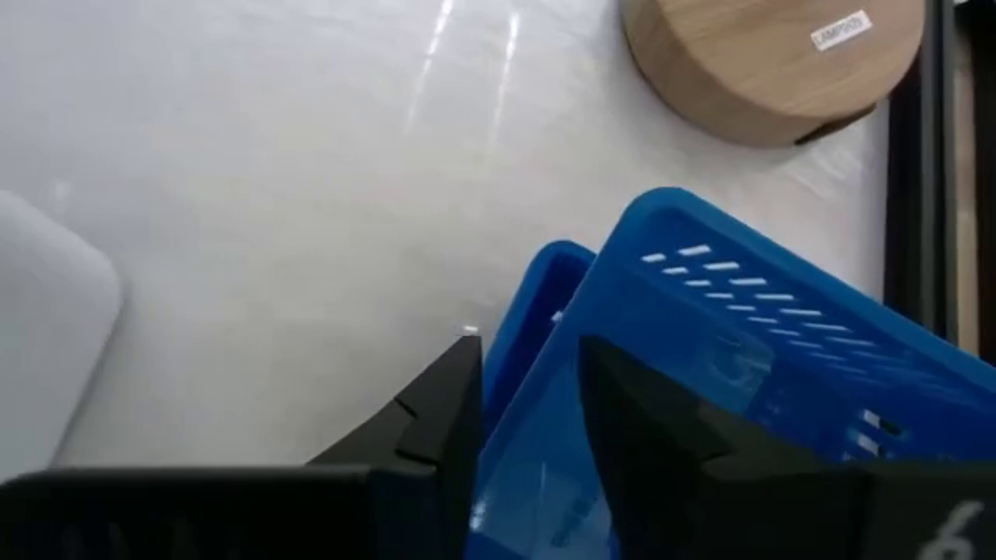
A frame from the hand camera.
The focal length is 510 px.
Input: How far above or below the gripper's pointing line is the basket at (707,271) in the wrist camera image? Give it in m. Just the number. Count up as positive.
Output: 0.010
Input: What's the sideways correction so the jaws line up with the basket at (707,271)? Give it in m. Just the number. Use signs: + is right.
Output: 0.045
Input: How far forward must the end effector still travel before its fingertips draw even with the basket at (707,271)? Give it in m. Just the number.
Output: 0.031
